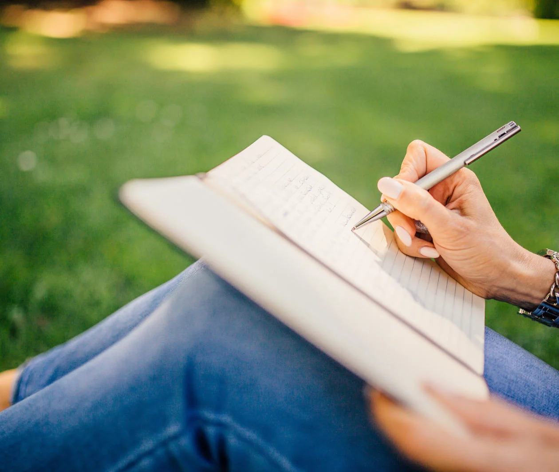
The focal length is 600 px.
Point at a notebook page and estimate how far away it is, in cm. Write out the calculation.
Pixel: (355, 250)
Opposite edges: (237, 154), (483, 344)
Size in pixels = sqrt((483 - 237)**2 + (344 - 154)**2) = 311 px
Physical size ~ 17.4 cm
Depth = focal length * physical size / size in pixels = 600 * 17.4 / 311 = 33.6 cm
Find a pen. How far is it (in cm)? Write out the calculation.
Pixel: (450, 167)
Opposite edges: (352, 229), (517, 124)
Size in pixels = sqrt((517 - 352)**2 + (229 - 124)**2) = 196 px
Physical size ~ 12.6 cm
Depth = focal length * physical size / size in pixels = 600 * 12.6 / 196 = 38.6 cm
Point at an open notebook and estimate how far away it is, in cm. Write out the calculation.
Pixel: (324, 270)
Opposite edges: (131, 180), (486, 387)
Size in pixels = sqrt((486 - 131)**2 + (387 - 180)**2) = 411 px
Physical size ~ 20.1 cm
Depth = focal length * physical size / size in pixels = 600 * 20.1 / 411 = 29.3 cm
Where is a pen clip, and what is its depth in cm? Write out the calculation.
Pixel: (494, 141)
Opposite edges: (464, 163), (516, 124)
Size in pixels = sqrt((516 - 464)**2 + (163 - 124)**2) = 65 px
Physical size ~ 4.3 cm
Depth = focal length * physical size / size in pixels = 600 * 4.3 / 65 = 39.7 cm
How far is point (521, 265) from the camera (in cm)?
37.9
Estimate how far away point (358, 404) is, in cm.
29.8
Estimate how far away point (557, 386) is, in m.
0.348
